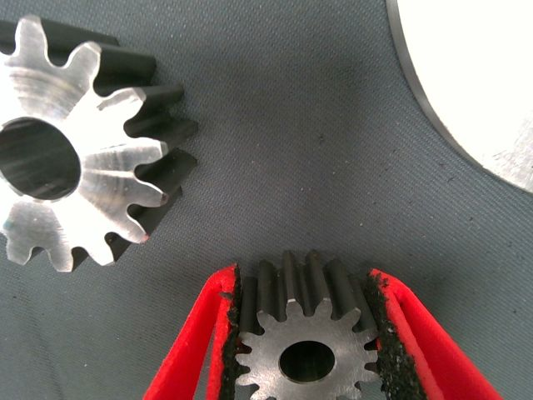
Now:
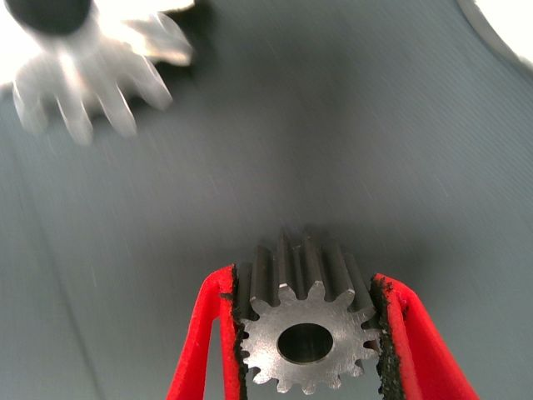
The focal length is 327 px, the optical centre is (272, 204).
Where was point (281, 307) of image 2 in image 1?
moved
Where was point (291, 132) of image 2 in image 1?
[278, 227]
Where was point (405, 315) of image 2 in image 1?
on the gripper
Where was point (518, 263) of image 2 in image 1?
[515, 345]
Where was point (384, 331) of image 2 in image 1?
on the gripper
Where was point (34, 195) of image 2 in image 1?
[30, 284]
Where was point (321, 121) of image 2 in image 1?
[308, 217]
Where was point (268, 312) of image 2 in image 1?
moved
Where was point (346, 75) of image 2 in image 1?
[332, 176]
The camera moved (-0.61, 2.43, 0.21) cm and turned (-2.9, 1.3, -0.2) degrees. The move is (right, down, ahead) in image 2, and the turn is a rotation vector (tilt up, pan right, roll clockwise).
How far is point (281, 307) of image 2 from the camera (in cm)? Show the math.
Same point in image 1: it moved, so can't triangulate
Depth ≈ 7.9 cm
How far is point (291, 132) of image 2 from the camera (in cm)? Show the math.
Same point in image 1: (278, 227)
Lens distortion: small
With the camera's turn undone = (278, 227) rotated by (2.9, -1.3, 0.2) degrees = (271, 210)
Disparity in y = 210 - 132 = 78 px
Pixels from centre = 210 - 204 = 6 px
Depth = (focal length · move down - pixels from centre · move ahead) / disparity = (327 · 2.43 - 6 · 0.21) / 78 = (794.61 - 1.26) / 78 = 793.35 / 78 = 10.2 cm
